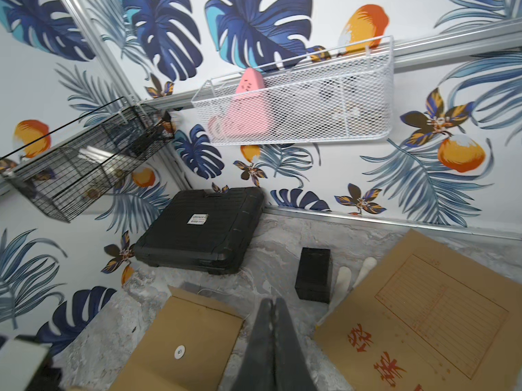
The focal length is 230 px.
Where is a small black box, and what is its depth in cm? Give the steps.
Position in the image: (316, 264)
Edge pixels: (297, 273), (332, 276)
Span in pixels = √((332 − 297)² + (276 − 273)²) = 35 px
Physical span ≈ 7.7 cm
Depth = focal length × physical span ÷ span in pixels = 230 × 7.7 ÷ 35 = 50.6 cm
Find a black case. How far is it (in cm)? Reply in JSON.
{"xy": [204, 247], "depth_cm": 63.0}
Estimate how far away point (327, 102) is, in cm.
37.5
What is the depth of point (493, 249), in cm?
49.2
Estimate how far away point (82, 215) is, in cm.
66.9
